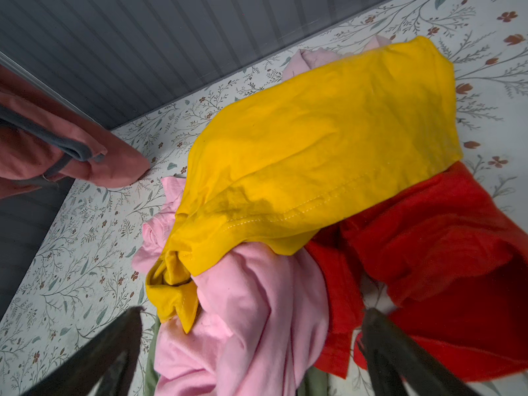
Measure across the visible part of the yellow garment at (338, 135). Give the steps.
True size ≈ 28.0 cm
Edge pixels: (165, 245), (451, 65)
Size in the image = √((451 − 165)² + (245 − 65)²) = 338 px
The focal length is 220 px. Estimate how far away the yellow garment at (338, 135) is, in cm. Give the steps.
Depth = focal length × true size / size in the image = 220 × 28.0 / 338 = 18.2 cm
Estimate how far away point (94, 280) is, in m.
0.431
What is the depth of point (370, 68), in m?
0.181
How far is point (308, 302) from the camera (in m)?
0.162
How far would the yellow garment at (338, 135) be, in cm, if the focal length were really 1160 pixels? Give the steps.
Depth = focal length × true size / size in the image = 1160 × 28.0 / 338 = 96.1 cm
